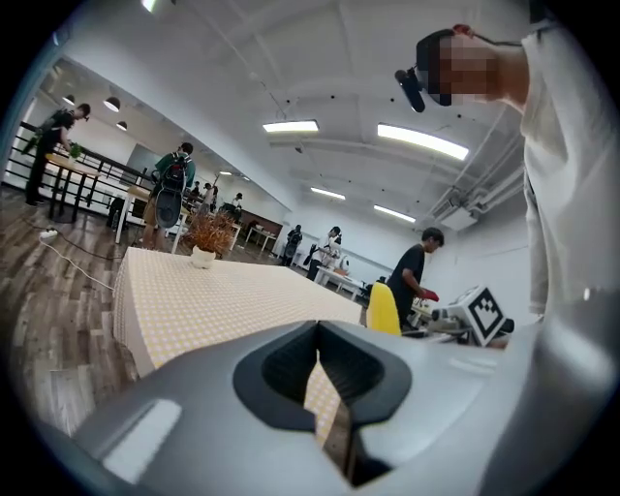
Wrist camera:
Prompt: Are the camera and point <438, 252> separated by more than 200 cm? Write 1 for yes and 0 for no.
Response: 1

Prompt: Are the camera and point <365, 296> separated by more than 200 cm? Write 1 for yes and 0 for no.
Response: 1

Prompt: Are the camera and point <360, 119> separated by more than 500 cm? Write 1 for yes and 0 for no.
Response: 0

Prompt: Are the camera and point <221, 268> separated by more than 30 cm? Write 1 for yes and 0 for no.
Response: 1

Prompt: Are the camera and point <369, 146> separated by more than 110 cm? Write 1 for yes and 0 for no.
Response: 1

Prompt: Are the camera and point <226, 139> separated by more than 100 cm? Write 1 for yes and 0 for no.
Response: 1

